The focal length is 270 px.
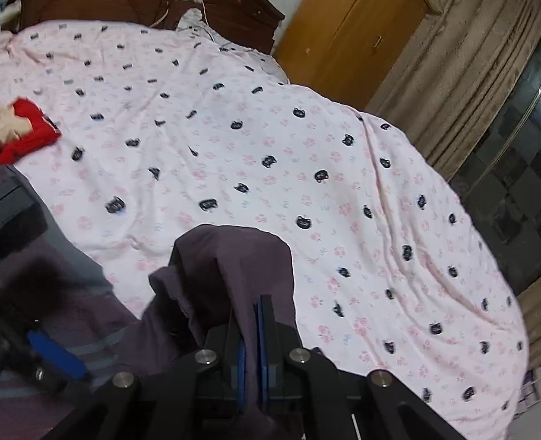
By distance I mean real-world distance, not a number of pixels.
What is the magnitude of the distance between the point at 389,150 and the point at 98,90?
771 millimetres

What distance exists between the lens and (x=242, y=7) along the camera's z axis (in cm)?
117.1

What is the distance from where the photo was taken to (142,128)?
52.6 centimetres

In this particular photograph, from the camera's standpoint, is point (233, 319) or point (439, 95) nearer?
point (233, 319)

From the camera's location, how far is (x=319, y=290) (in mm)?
409

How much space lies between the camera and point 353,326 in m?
0.389

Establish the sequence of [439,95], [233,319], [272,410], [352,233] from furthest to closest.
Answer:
[439,95]
[352,233]
[233,319]
[272,410]

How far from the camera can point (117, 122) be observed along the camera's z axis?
49.9cm

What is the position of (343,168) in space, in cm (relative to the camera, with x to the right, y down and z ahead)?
(16.5, -11.7, 57.9)

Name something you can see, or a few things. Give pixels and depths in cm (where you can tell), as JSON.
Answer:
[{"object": "pink cat-print cover", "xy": [257, 139], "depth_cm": 61.6}, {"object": "dark window", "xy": [538, 169]}, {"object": "wardrobe", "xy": [352, 27], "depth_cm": 116.7}]

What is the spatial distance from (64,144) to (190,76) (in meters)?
0.500

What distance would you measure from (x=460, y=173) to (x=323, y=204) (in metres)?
1.434

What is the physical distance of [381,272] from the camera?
0.517m

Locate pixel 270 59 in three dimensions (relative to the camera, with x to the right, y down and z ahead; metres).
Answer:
(0.020, -0.966, 1.396)

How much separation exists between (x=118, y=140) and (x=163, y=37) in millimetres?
650

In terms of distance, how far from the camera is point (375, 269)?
1.704 ft

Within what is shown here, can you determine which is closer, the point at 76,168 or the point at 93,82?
the point at 76,168

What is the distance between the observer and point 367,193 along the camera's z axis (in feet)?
1.852
